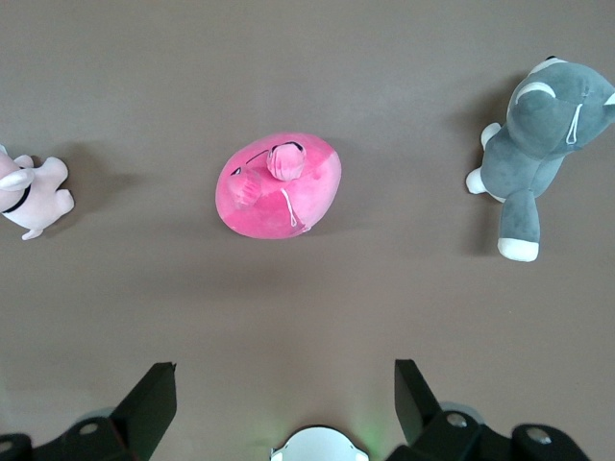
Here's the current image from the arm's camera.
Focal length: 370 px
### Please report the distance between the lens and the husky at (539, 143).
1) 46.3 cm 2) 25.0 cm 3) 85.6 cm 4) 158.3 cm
1

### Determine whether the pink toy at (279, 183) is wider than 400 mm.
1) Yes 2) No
2

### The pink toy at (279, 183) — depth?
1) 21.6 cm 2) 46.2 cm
2

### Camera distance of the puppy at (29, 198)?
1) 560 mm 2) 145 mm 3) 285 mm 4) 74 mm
1

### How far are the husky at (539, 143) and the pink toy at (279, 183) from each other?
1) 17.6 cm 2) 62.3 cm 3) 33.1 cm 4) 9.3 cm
3

